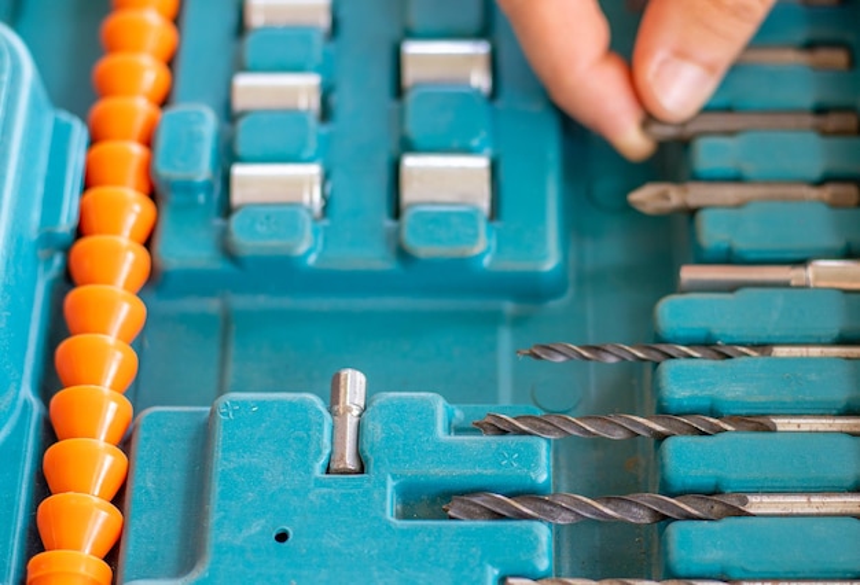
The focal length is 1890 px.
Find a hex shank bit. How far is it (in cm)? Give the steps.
Pixel: (346, 420)
Endpoints: (344, 474), (348, 368)
Apparent size = √((348 - 344)² + (474 - 368)²) = 106 px
Actual size ≈ 2.1 cm
Distance = focal length × actual size / apparent size = 1890 × 2.1 / 106 = 37.4 cm
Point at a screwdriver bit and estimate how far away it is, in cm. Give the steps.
Pixel: (798, 56)
Endpoints: (739, 55), (851, 59)
Apparent size = √((851 - 739)² + (59 - 55)²) = 112 px
Actual size ≈ 2.6 cm
Distance = focal length × actual size / apparent size = 1890 × 2.6 / 112 = 43.9 cm
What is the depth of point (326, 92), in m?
0.440
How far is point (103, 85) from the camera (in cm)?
43.7
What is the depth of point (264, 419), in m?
0.380
